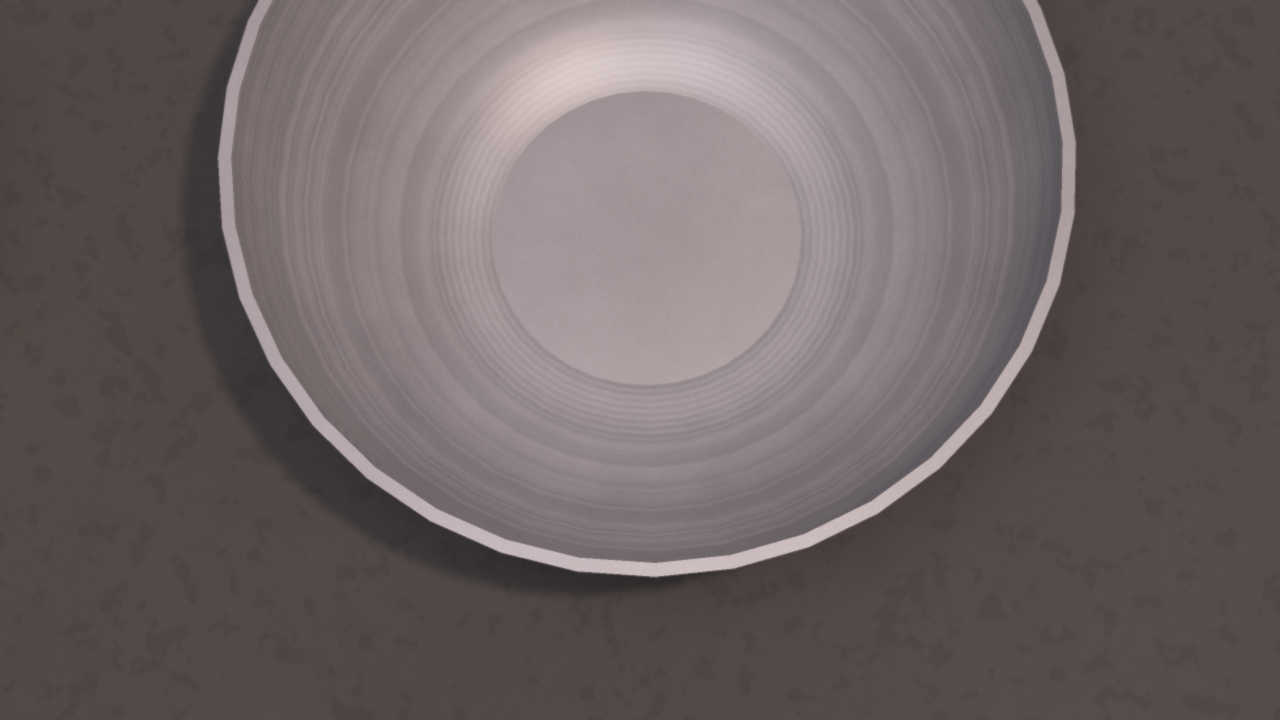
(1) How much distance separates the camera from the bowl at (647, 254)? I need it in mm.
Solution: 553 mm
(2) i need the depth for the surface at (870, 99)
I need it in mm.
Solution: 551 mm
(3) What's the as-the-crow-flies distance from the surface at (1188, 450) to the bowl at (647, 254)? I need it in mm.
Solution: 147 mm
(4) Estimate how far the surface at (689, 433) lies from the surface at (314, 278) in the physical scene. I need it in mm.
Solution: 101 mm
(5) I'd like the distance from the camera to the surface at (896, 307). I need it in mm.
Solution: 537 mm
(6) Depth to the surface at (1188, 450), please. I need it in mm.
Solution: 544 mm
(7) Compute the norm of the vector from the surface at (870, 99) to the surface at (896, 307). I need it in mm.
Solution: 56 mm
